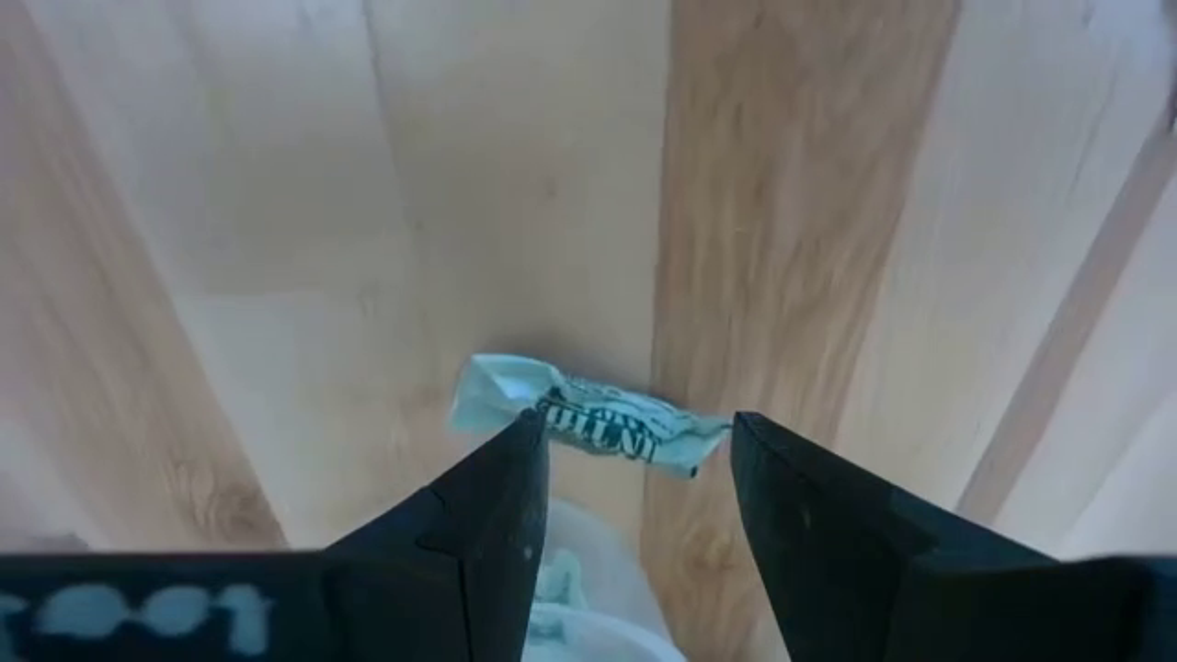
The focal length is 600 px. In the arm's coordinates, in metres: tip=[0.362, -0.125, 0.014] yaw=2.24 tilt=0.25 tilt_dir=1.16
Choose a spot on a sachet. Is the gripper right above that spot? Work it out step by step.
Sachet: pixel (587, 422)
Spot straight below the gripper: (632, 388)
Offset right in the image ≈ -0.010 m
Offset up in the image ≈ -0.005 m
Image right, in the arm's axes = (cos(yaw), sin(yaw)) = (cos(2.24), sin(2.24)) = (-0.620, 0.784)
Image up, in the arm's axes = (-sin(yaw), cos(yaw)) = (-0.784, -0.620)
Move = offset right · image right + offset up · image up = -0.010 · (-0.620, 0.784) + (-0.005) · (-0.784, -0.620) = (0.010, -0.005) m
New position = tip + move = (0.362, -0.125) + (0.010, -0.005) = (0.372, -0.130) m
Length of the move = √(0.010² + (-0.005)²) = 0.011 m
Lined up (within 0.02 m)? 0.011 < 0.02, so yes
